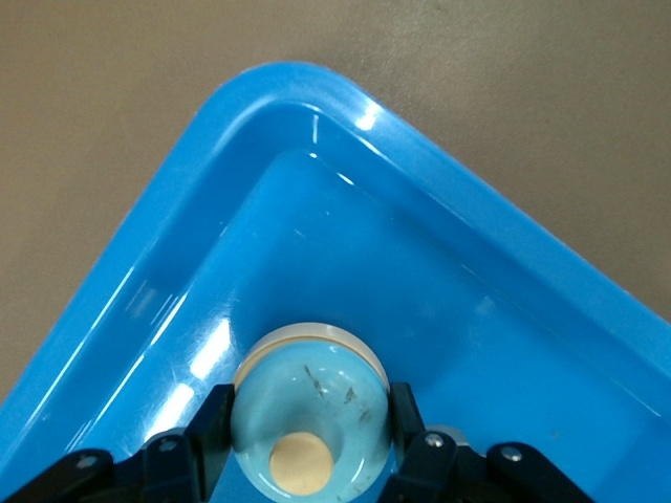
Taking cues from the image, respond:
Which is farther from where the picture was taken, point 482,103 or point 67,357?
point 482,103

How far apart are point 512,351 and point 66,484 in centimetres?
15.6

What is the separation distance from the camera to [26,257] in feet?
0.572

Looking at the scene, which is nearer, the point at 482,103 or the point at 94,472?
the point at 94,472

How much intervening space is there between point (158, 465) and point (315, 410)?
0.156 feet

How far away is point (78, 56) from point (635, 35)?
22.3 centimetres

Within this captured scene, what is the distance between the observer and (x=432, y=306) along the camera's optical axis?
167 mm

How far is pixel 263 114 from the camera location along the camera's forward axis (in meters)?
0.136

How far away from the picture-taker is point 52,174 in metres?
0.171

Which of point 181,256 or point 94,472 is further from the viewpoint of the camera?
point 181,256

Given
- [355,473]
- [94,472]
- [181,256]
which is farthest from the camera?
[181,256]

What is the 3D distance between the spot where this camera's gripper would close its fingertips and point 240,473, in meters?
0.051

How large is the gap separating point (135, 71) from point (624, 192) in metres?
0.205

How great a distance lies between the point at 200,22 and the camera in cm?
16.3

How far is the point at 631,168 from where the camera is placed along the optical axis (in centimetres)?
16.2

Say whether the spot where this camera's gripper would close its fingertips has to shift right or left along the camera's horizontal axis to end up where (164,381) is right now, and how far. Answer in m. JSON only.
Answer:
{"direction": "left", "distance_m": 0.064}

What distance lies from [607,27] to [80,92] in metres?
0.214

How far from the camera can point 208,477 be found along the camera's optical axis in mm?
121

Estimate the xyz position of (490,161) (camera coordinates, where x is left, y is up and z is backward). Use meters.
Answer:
(-0.062, 0.037, -0.164)

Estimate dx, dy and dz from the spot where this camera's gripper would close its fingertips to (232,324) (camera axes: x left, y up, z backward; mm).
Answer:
(34, 30, -8)

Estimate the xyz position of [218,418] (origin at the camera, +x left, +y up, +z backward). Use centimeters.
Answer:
(3.9, -5.4, -13.3)

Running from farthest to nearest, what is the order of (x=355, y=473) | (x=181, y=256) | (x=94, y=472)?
(x=181, y=256), (x=355, y=473), (x=94, y=472)

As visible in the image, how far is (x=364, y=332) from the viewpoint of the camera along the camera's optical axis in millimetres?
170

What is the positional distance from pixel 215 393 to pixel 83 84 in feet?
0.450

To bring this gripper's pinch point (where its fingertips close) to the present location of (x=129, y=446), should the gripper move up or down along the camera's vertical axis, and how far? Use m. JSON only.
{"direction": "down", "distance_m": 0.026}

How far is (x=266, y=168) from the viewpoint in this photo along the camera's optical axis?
0.162 m

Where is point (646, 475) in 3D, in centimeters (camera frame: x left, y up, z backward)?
(-13.0, -9.4, -17.0)
